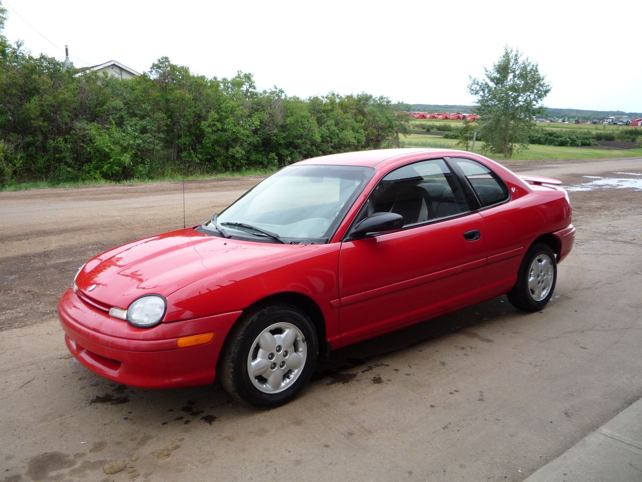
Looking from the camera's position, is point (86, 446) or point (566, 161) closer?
point (86, 446)

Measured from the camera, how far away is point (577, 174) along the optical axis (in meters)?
21.4

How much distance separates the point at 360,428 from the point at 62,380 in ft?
7.18

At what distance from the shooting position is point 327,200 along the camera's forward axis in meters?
4.21

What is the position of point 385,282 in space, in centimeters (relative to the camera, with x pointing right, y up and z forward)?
(46, -30, 399)

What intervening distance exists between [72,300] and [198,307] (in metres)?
1.12

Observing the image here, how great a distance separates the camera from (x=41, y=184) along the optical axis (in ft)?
58.3

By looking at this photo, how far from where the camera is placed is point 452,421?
3369mm

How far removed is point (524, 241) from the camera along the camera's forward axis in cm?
506

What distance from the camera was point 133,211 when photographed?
38.4 ft

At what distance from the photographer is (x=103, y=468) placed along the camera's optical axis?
2.89m

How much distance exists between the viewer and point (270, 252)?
11.9 ft

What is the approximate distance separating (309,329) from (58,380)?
1.88m

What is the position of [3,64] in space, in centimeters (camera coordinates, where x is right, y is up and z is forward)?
(-1040, 577, 1831)

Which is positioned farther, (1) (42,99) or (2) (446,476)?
(1) (42,99)

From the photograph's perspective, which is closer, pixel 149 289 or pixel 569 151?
pixel 149 289

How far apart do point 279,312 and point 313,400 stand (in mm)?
677

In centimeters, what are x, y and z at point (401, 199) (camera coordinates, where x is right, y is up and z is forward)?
(63, 32, 433)

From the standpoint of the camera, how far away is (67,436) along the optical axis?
10.5 feet

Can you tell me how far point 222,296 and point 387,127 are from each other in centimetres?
2698

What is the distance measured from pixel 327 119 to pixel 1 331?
2236 cm

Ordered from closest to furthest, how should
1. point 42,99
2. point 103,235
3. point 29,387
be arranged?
point 29,387
point 103,235
point 42,99

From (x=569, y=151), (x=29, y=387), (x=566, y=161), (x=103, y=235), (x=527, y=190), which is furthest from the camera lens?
(x=569, y=151)
